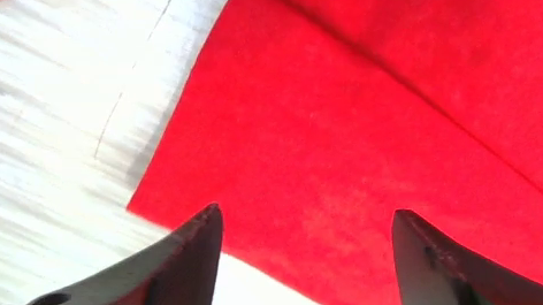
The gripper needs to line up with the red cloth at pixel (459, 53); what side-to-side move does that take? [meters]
Right: 0.059 m.
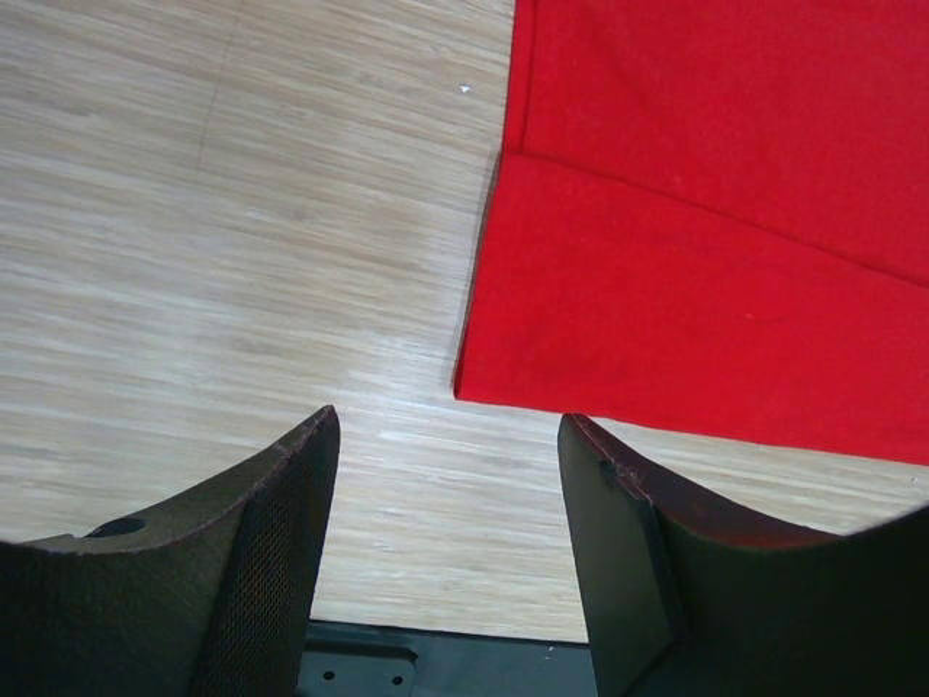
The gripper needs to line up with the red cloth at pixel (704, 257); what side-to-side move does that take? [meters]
Right: 0.135 m.
